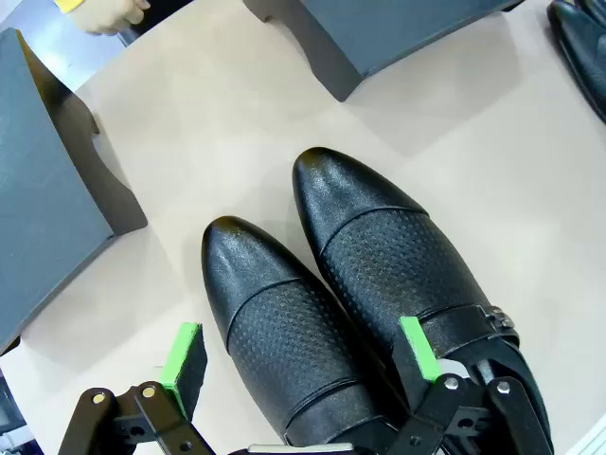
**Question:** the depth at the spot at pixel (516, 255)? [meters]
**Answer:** 0.24 meters

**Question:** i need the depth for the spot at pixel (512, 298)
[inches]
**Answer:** 9 inches

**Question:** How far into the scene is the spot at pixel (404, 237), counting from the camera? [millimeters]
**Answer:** 199 millimeters

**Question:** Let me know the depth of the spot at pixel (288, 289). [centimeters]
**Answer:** 21 centimeters

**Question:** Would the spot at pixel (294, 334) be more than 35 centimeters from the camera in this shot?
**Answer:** No

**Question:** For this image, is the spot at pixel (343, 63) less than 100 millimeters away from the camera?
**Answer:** No

